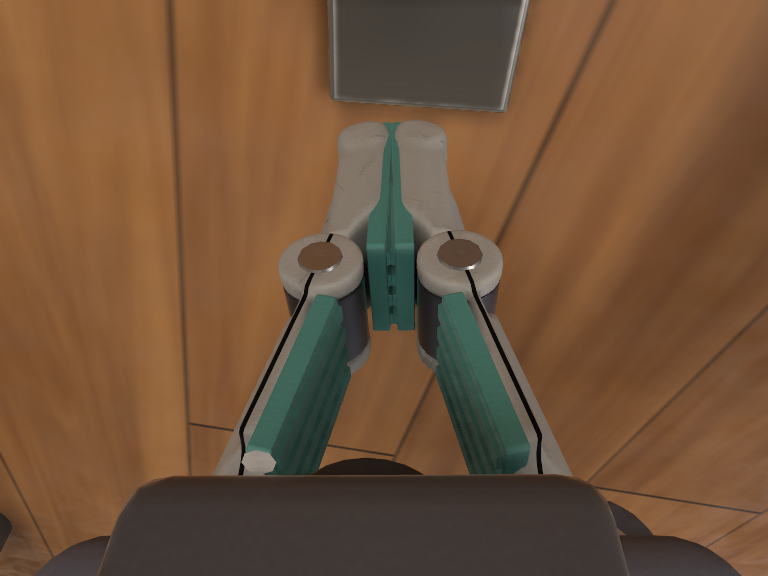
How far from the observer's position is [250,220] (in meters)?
0.242

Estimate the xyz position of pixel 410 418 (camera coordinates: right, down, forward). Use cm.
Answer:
(1.6, 7.6, 34.2)

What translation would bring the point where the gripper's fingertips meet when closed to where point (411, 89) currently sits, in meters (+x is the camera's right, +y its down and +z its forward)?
(0.007, -0.044, 0.056)

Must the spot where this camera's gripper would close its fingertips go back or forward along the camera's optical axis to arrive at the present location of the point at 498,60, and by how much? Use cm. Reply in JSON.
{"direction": "forward", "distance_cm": 4.8}

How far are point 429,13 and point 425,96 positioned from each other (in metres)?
0.026

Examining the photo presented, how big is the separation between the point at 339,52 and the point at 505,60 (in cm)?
5.2

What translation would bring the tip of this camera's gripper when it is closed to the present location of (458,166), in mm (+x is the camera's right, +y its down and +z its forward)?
(26, -25, 83)

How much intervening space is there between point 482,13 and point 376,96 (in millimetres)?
42

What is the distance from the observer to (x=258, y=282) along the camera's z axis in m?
0.268

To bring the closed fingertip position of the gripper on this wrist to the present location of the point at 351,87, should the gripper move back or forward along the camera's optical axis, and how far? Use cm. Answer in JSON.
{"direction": "forward", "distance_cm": 5.7}

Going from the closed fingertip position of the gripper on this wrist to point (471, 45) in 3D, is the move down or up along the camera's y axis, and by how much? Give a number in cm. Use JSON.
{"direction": "up", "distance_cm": 5.4}

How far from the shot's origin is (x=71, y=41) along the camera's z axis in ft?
0.630

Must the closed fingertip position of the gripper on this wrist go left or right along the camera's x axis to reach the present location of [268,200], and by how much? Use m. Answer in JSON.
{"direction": "left", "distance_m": 0.048}

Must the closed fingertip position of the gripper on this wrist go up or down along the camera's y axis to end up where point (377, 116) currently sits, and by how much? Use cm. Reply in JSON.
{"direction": "up", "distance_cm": 4.0}

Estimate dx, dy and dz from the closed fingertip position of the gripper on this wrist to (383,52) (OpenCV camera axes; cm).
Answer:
(-0.2, -5.3, 4.8)

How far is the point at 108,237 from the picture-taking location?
25.3 centimetres

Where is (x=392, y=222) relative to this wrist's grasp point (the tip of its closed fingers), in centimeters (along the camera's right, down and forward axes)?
(0.0, 0.8, -2.2)

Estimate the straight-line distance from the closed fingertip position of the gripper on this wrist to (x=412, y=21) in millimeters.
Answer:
73

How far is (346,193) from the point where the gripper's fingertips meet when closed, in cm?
2.0

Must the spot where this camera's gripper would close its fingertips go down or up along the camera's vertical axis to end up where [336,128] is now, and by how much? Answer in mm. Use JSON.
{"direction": "up", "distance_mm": 37}
